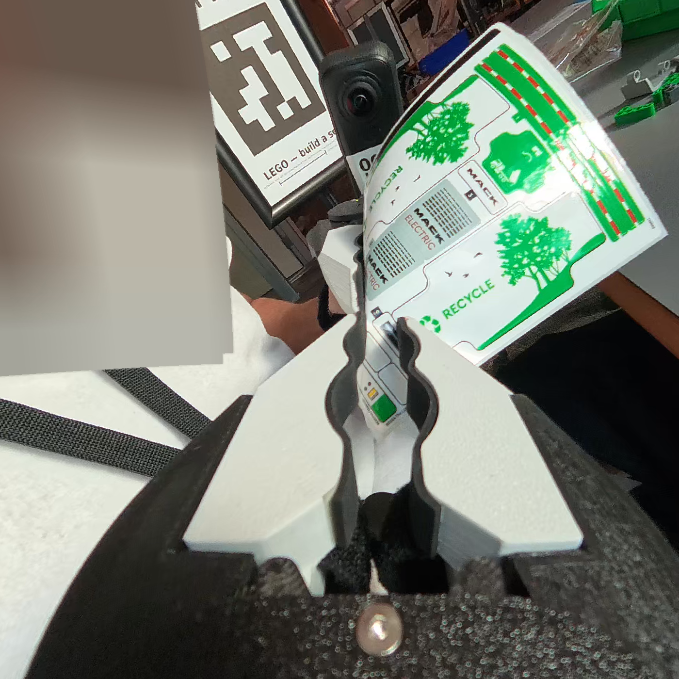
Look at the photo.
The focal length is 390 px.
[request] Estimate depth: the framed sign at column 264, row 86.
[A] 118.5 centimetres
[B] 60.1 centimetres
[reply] B
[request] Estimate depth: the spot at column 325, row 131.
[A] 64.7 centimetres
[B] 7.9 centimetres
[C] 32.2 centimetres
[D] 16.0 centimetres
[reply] A
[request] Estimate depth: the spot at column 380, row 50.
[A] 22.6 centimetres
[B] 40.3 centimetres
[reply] A
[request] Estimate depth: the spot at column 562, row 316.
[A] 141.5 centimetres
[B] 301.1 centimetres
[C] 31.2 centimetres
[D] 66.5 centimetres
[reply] D
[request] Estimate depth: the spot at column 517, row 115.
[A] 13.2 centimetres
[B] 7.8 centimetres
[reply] A
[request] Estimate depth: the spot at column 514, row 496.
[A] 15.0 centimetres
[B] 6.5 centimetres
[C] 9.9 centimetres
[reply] B
